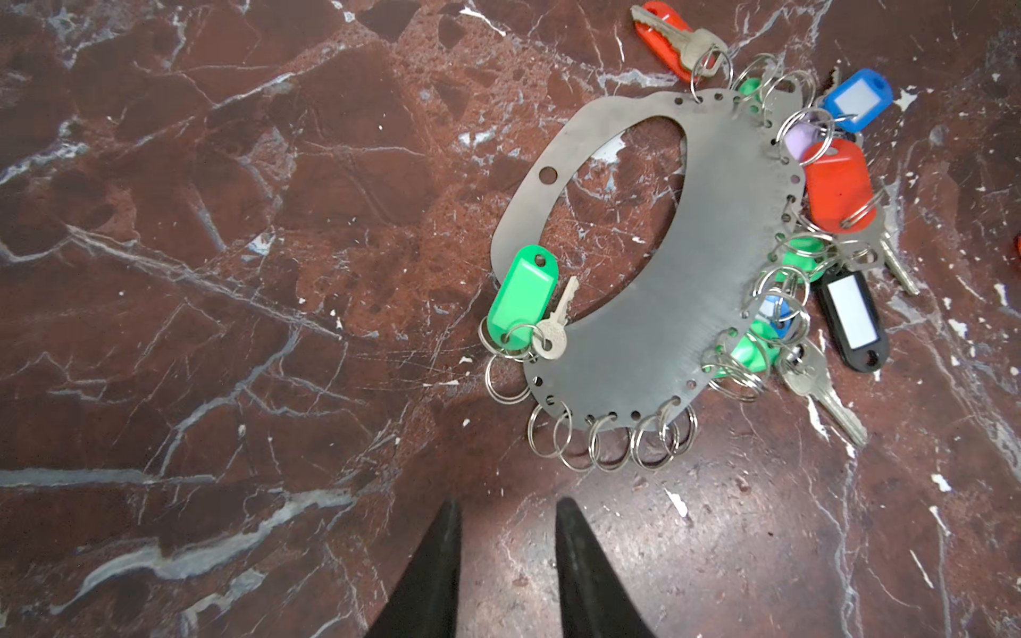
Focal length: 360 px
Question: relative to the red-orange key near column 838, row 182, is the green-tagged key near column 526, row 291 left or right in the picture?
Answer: Left.

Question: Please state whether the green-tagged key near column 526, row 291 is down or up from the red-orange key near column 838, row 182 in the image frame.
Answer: Down.

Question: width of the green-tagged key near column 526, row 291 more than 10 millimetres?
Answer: Yes.

